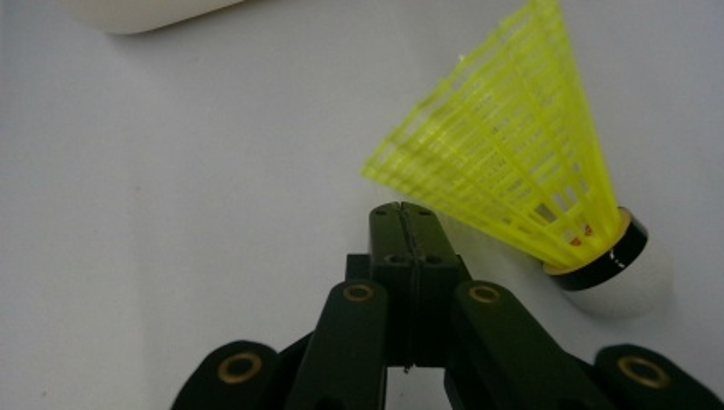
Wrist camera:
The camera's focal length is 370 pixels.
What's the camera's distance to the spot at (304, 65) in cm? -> 14.8 cm, roughly.
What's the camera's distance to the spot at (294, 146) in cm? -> 13.8 cm, roughly.
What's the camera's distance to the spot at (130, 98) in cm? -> 15.4 cm, roughly.
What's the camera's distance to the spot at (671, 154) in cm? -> 12.1 cm, roughly.
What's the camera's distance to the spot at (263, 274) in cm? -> 12.4 cm, roughly.
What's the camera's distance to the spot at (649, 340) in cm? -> 10.6 cm, roughly.
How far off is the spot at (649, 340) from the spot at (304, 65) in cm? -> Just about 14.8 cm.
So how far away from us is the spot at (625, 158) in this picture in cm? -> 12.2 cm or so.
